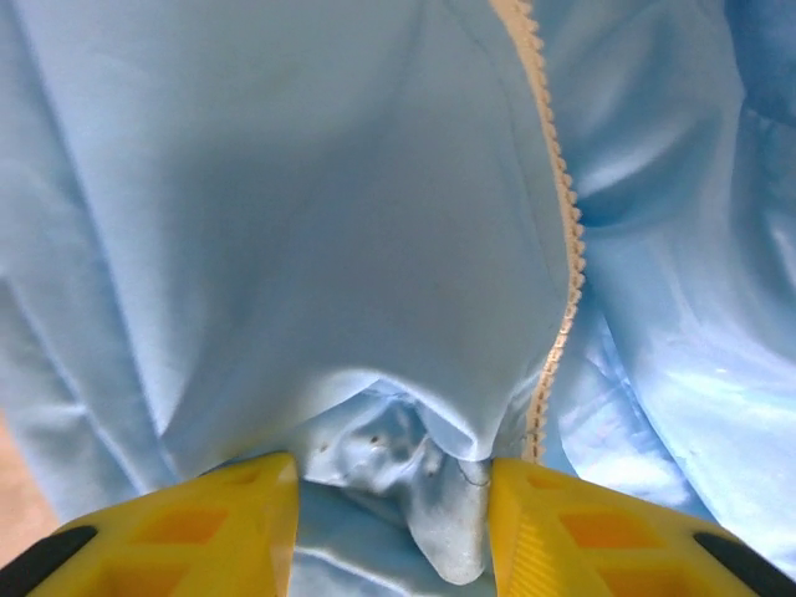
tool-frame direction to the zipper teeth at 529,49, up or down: up
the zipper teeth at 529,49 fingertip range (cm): 9
